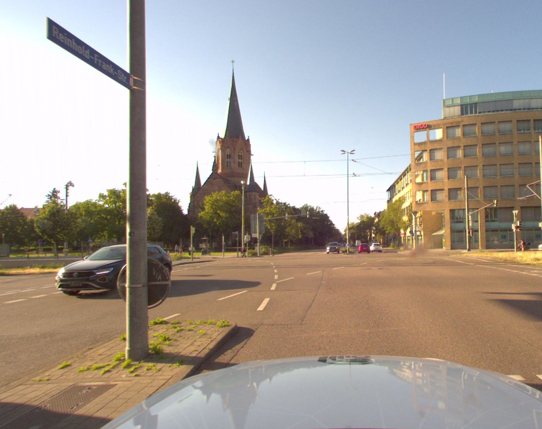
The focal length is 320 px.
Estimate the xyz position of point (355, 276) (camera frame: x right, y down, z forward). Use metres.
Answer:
(3.38, 2.43, 12.32)

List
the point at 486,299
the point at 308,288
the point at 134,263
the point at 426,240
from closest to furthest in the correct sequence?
1. the point at 134,263
2. the point at 486,299
3. the point at 308,288
4. the point at 426,240

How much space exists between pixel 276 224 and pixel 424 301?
64304 mm

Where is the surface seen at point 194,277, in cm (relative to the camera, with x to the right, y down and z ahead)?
(-327, 284, 1554)

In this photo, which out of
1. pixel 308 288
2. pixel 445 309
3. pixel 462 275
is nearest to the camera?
pixel 445 309

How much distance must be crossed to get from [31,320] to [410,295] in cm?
863

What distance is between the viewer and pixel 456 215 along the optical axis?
52.1 meters

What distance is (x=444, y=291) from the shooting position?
25.4 ft

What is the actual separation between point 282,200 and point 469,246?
38.6m

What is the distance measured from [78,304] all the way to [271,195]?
6210 centimetres

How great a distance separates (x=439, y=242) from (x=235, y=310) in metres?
63.1

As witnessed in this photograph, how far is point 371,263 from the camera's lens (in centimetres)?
2013

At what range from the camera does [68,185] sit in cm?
6263

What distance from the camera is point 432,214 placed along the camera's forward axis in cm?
6061

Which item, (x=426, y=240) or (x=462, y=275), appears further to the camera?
(x=426, y=240)

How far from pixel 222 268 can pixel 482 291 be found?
609 inches

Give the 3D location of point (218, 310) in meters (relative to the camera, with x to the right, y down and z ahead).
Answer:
(-1.11, 2.14, 7.59)

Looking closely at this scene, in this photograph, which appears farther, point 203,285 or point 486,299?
point 203,285

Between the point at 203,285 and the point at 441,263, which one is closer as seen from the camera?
the point at 203,285

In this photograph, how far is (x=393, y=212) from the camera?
6417cm

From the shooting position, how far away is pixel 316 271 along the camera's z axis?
50.8 ft

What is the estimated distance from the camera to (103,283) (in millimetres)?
11286

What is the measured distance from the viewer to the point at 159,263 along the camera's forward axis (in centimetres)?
478
